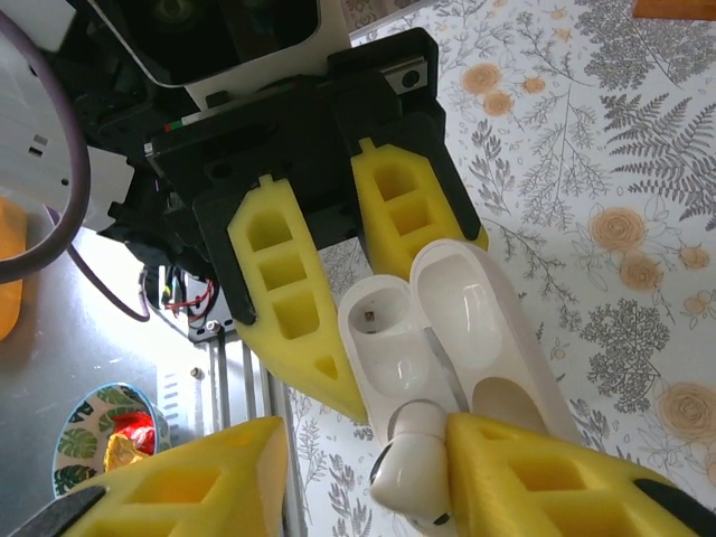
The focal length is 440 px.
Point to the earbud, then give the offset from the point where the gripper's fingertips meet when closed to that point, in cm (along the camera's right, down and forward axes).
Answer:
[414, 471], offset (0.9, 0.3, -1.1)

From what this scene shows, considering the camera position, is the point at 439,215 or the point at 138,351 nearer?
the point at 439,215

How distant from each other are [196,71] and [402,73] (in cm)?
6.2

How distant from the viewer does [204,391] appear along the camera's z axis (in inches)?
17.64

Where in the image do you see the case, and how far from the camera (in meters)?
(392, 324), 0.109 meters

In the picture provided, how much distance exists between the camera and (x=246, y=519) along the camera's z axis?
0.064m

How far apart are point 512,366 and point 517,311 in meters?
0.011

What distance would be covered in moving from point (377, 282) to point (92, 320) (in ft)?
1.830

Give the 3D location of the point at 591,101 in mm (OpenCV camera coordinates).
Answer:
(219, -159, 413)

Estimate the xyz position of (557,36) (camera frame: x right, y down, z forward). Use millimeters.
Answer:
(205, -242, 452)

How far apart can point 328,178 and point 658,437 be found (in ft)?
1.016

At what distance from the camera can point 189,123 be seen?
0.123 metres

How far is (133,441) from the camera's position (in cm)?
40.2

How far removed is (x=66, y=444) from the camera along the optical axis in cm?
41.3

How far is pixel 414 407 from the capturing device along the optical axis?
0.094m

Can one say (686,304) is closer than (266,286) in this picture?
No

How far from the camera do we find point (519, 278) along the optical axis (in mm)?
377

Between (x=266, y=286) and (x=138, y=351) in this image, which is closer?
(x=266, y=286)

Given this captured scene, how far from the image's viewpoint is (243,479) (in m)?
0.065
